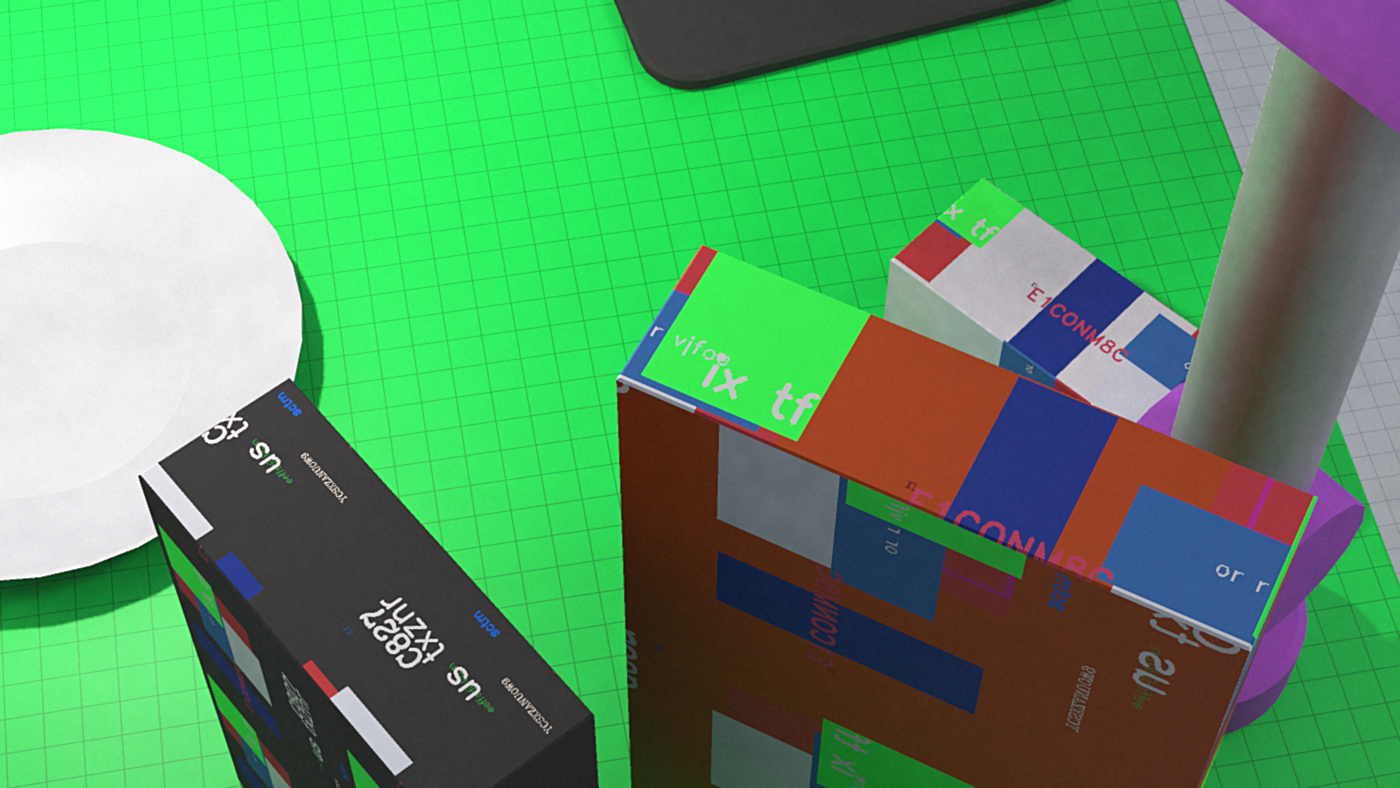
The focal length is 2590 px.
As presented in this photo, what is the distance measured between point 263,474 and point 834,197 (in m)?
0.42

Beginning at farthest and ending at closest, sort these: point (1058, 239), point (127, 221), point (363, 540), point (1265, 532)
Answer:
1. point (127, 221)
2. point (1058, 239)
3. point (363, 540)
4. point (1265, 532)

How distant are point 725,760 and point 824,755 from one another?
2.13 inches

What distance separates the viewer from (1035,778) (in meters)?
0.82

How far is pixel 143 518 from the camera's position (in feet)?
3.44

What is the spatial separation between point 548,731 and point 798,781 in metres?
0.16

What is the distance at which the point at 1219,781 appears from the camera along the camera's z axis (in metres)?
1.01

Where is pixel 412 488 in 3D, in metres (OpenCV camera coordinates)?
(-0.120, 0.039, 1.080)

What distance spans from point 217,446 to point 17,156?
383 mm

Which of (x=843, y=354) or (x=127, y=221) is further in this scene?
(x=127, y=221)

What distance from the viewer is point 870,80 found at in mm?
1204

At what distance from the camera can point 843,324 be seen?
76.2cm

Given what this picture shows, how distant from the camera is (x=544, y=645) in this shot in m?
1.04

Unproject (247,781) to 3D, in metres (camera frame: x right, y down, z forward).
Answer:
(-0.173, 0.148, 0.988)

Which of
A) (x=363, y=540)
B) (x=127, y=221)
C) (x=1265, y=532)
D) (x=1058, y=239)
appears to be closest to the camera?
(x=1265, y=532)

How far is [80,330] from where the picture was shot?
1118 mm

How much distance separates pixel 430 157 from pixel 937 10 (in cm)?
24.8

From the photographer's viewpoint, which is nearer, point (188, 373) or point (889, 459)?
point (889, 459)

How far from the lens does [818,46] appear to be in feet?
3.95

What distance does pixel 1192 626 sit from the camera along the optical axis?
708 millimetres

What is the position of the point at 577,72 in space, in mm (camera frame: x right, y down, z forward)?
(-57, -150, 1206)

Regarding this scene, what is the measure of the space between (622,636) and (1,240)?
339 millimetres

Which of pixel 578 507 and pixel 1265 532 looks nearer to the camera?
pixel 1265 532
